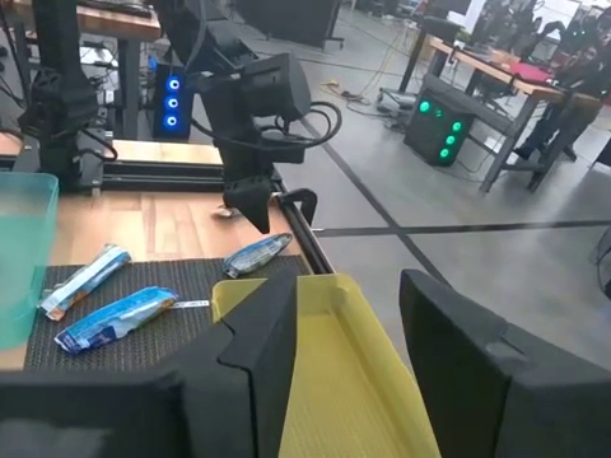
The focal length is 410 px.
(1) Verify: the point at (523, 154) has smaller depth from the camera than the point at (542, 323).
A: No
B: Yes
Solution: A
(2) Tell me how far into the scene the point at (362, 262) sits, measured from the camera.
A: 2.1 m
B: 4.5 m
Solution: A
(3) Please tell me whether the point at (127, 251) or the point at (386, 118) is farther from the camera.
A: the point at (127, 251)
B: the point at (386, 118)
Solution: B
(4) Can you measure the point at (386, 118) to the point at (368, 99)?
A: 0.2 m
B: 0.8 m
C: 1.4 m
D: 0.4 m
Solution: D
